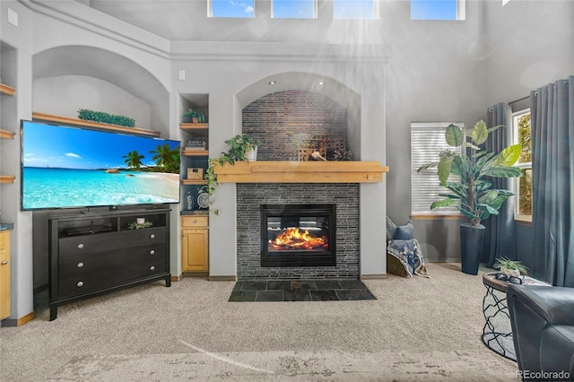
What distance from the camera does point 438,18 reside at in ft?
14.8

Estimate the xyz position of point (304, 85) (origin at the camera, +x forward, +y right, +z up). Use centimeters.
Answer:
(405, 27, 165)

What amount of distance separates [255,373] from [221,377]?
9.0 inches

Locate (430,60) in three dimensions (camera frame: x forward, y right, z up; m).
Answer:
(4.50, 2.49, 2.28)

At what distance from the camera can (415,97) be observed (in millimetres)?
4504

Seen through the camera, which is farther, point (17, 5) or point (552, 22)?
point (552, 22)

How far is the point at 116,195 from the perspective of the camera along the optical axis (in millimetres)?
3080

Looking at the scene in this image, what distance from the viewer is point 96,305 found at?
113 inches

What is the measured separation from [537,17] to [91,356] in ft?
21.4

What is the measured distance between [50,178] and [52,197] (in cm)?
19

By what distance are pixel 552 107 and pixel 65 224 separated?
5.83m

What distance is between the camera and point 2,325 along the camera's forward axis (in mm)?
2471

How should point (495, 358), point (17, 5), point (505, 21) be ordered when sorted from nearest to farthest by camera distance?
point (495, 358) → point (17, 5) → point (505, 21)

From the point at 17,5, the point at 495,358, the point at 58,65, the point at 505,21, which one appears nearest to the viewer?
the point at 495,358

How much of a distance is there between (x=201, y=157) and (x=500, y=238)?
4.85 metres

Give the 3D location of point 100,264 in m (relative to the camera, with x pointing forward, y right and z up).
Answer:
(2.87, -2.07, -0.81)

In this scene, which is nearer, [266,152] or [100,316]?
[100,316]

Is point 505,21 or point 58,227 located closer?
point 58,227

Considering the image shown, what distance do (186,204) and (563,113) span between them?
5.00 meters

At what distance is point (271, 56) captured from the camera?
11.8 ft

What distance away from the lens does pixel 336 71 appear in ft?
12.0

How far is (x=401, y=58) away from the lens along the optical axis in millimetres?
4500

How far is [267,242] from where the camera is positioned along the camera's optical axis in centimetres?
374
